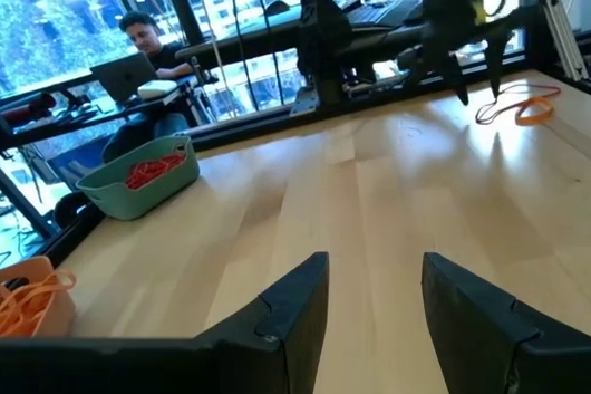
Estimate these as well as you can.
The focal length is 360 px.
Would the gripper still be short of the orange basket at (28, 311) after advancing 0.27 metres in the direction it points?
No.
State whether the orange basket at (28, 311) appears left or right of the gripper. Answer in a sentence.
In this image, the orange basket at (28, 311) sits on the gripper's left.
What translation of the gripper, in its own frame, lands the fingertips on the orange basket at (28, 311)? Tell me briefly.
Move 0.282 metres left, 0.135 metres down and 0.158 metres forward.
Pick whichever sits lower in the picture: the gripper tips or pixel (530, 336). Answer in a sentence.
In the picture, pixel (530, 336) appears lower than the gripper tips.
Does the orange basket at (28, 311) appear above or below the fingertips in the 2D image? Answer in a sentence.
The orange basket at (28, 311) appears below the fingertips in the 2D image.
